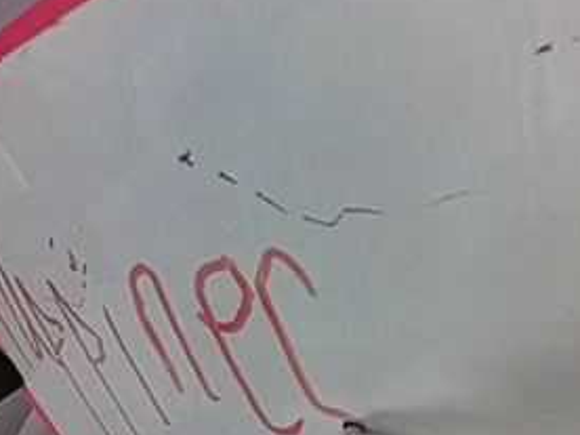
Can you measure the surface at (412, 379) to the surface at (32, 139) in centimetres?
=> Approximately 10.4 cm
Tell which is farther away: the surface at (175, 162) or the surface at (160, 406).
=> The surface at (160, 406)
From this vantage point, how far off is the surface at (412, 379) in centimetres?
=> Approximately 12.4 cm
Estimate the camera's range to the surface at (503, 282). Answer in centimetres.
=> Approximately 9.9 cm
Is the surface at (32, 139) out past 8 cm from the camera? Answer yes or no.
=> Yes
